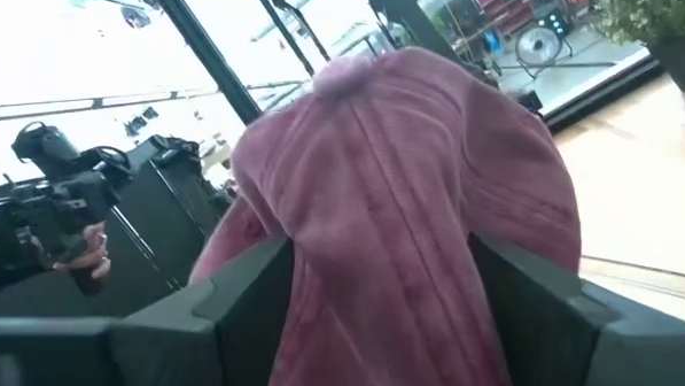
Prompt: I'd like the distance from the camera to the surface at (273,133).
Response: 108 millimetres

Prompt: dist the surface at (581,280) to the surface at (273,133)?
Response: 83 millimetres

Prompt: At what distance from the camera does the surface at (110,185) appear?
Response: 607 millimetres

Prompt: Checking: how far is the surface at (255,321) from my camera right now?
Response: 74 millimetres

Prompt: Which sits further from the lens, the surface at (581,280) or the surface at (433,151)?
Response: the surface at (433,151)

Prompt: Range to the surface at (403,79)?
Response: 105 millimetres

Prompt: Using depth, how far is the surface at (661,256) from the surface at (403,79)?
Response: 318 millimetres

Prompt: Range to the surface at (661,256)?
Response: 295 millimetres

